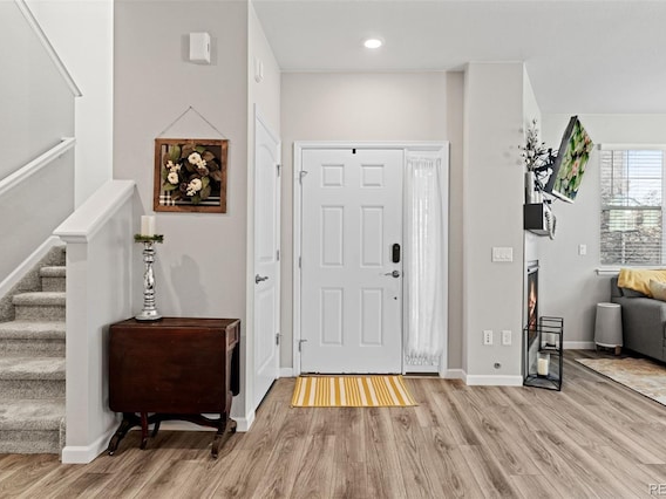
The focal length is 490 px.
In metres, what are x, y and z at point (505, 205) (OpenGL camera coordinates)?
(1.45, 0.37, -4.06)

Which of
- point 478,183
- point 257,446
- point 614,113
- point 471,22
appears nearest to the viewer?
point 257,446

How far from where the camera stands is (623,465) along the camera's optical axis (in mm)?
2514

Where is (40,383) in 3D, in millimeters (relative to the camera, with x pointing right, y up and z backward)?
(-1702, -783, -2915)

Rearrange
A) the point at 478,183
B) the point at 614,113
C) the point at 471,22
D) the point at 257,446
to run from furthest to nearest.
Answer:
the point at 614,113
the point at 478,183
the point at 471,22
the point at 257,446

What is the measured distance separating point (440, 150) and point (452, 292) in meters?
1.26

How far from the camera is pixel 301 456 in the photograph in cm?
269

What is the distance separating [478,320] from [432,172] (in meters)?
1.35

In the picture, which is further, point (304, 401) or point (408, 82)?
point (408, 82)

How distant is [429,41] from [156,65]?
1.97 metres

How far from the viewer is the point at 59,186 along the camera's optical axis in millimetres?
4190

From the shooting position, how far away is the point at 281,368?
4.36 meters

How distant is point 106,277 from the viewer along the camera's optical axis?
281 centimetres

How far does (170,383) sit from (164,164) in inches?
52.6

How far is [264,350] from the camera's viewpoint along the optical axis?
3.69 meters

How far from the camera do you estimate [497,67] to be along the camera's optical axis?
160 inches

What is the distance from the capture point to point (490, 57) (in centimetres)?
398

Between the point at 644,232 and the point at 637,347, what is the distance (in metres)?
1.40

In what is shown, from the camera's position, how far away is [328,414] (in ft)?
11.1

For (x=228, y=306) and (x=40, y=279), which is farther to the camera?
(x=40, y=279)

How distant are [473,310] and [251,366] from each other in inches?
75.9

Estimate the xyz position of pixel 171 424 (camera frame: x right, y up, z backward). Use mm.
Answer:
(-1007, -1097, -3102)
